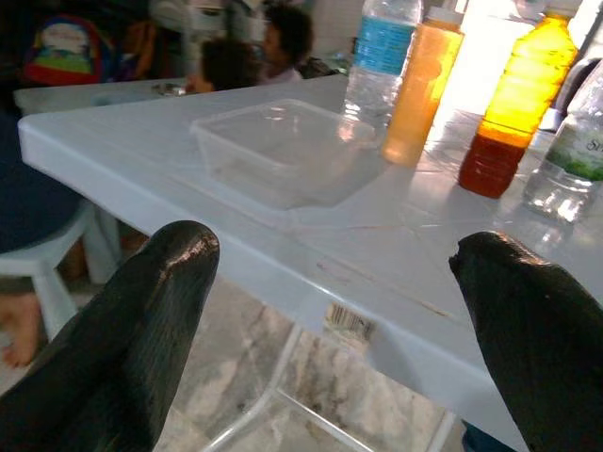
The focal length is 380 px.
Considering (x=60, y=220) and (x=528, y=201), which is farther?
(x=60, y=220)

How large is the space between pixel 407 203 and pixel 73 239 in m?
0.92

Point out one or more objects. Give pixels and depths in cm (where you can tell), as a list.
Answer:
- pale blue plastic table (284, 245): 26.5 cm
- clear water bottle (382, 56)

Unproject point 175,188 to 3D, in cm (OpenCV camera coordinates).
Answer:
(-10.3, -2.6, 30.9)

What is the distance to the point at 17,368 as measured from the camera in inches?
36.11

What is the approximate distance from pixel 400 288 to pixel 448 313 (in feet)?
0.10

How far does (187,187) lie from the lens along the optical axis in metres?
0.31

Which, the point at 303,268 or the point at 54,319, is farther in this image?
the point at 54,319

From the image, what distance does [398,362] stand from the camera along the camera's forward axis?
0.21m

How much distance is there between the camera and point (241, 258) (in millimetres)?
256

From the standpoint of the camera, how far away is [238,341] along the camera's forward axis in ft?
3.52

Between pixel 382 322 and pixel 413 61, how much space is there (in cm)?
31.2

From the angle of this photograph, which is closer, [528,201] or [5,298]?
[528,201]

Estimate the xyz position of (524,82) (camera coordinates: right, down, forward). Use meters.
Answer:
(0.210, -0.132, 0.362)

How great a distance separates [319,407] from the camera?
0.97 metres

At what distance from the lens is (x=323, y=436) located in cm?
89.2

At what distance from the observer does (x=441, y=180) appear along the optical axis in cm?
42.9

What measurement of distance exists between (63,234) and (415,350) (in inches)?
38.99
